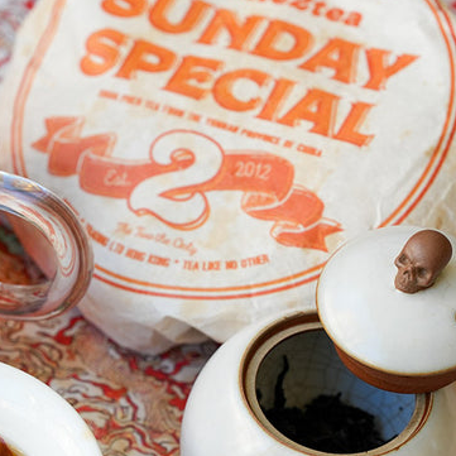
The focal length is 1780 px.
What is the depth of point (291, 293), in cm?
48.3
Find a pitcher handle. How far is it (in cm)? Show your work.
Position in the image: (47, 228)
Endpoints: (10, 173), (48, 316)
Apparent size = sqrt((48 - 10)^2 + (316 - 173)^2) = 148 px
Actual size ≈ 3.8 cm
Distance = focal length * actual size / apparent size = 1780 * 3.8 / 148 = 45.7 cm
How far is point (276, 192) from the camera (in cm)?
49.3
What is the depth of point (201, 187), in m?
0.498
